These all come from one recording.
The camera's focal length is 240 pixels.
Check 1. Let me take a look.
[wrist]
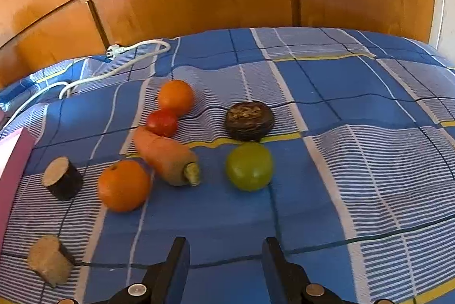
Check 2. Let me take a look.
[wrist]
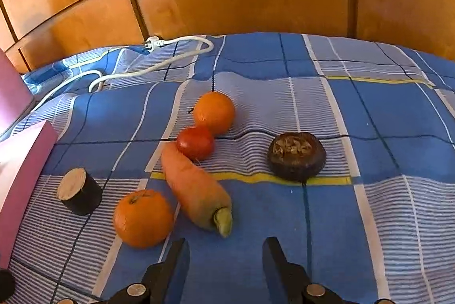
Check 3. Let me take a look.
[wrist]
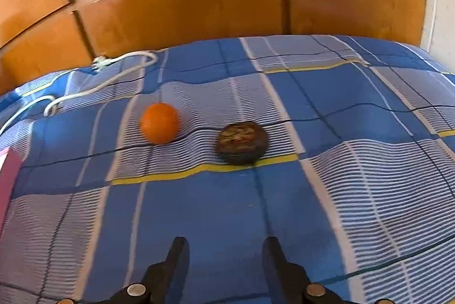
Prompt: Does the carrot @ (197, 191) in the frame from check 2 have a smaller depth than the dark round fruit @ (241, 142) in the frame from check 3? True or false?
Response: true

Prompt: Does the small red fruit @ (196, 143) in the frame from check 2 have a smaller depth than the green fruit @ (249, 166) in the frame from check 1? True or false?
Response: false

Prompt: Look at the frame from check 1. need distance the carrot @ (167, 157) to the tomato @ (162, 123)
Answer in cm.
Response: 6 cm

